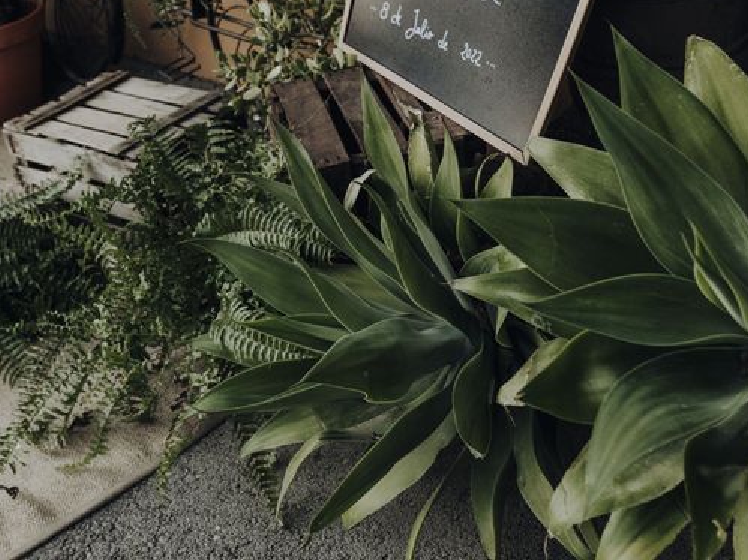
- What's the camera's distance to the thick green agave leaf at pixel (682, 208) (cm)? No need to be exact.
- approx. 167 cm
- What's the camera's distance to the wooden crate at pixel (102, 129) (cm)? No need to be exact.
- approx. 244 cm
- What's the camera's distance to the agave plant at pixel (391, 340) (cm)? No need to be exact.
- approx. 183 cm
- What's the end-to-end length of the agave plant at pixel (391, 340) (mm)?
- approx. 700 mm
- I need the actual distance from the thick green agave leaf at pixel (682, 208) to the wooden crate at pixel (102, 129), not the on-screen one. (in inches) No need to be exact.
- approx. 47 in
